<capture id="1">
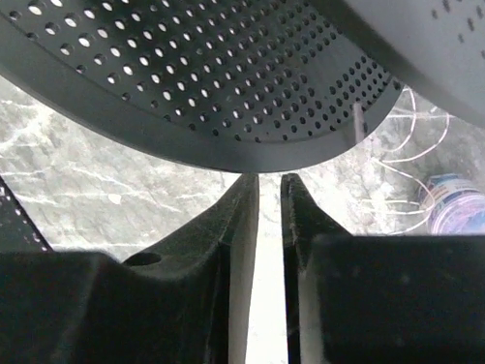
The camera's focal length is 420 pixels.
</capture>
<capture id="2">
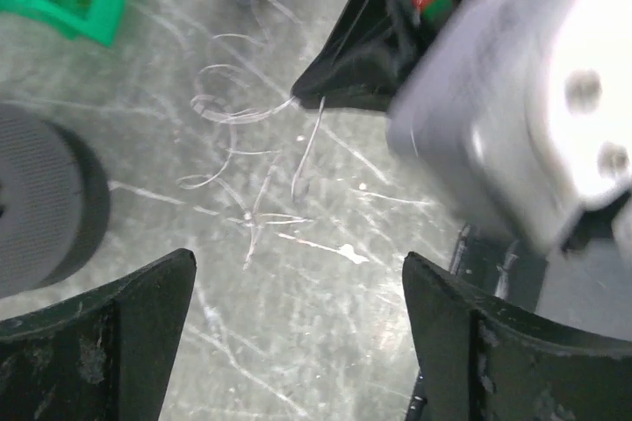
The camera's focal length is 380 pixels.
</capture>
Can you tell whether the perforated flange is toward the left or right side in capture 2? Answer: Left
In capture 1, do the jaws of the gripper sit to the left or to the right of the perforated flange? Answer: Right
